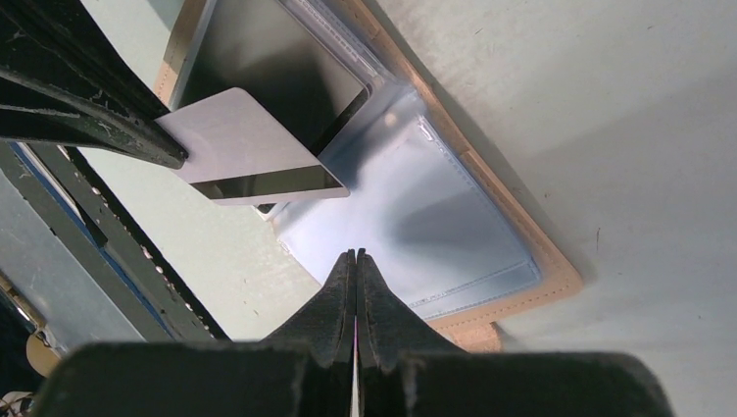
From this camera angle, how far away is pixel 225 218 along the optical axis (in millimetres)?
219

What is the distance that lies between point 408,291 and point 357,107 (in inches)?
2.90

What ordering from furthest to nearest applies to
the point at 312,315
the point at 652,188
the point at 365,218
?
the point at 365,218, the point at 652,188, the point at 312,315

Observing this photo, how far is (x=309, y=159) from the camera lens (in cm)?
13.9

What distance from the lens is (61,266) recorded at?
1.297 feet

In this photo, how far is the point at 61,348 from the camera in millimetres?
606

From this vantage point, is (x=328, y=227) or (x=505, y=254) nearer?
(x=505, y=254)

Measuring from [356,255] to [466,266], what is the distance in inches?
1.51

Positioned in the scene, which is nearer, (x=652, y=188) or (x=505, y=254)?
(x=652, y=188)

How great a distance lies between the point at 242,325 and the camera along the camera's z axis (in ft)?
0.89

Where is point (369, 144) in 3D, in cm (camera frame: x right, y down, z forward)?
(0.0, -2.1, 13.8)

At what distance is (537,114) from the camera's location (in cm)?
11.6

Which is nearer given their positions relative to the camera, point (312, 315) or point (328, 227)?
point (312, 315)

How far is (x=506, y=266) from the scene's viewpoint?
0.14 metres

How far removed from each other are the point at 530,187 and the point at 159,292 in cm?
28.4

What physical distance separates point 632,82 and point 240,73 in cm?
11.6

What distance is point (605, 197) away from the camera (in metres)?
0.12

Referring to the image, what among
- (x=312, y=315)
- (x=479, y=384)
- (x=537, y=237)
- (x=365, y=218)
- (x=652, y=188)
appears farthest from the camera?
(x=365, y=218)

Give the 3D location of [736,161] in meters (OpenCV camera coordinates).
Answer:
(0.086, -0.011, 0.099)

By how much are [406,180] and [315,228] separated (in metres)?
0.05

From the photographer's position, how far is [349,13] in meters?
0.12

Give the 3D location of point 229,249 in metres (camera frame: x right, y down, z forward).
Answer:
(-0.077, 0.023, 0.232)

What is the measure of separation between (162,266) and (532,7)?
10.84 inches
